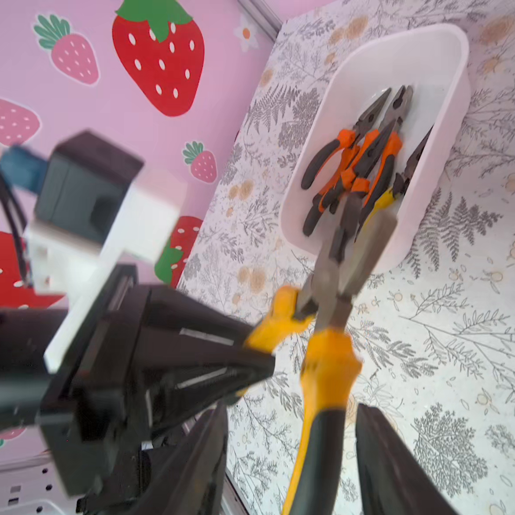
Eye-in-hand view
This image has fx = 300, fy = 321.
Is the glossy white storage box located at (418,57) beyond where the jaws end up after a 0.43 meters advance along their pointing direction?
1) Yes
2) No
2) No
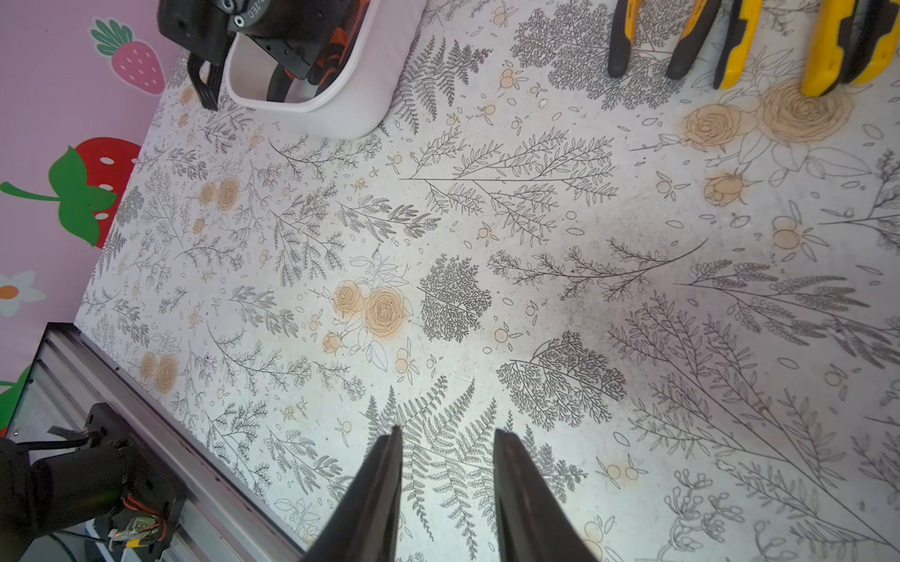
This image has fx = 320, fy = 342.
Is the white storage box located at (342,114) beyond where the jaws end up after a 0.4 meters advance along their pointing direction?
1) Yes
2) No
2) No
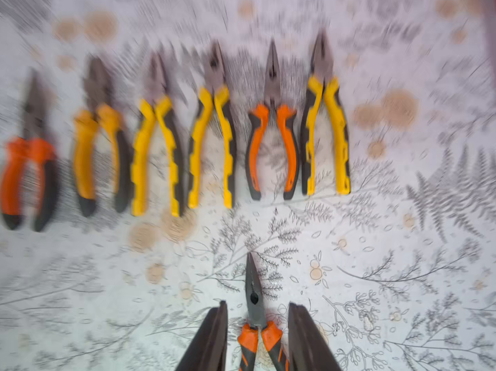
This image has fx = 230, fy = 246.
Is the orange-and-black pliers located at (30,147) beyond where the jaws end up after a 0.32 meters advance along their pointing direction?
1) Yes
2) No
2) No
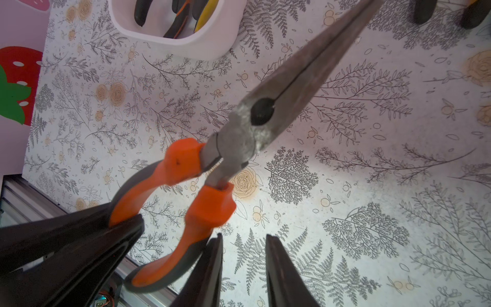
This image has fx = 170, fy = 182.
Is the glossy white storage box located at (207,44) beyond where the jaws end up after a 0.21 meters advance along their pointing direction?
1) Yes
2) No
2) No
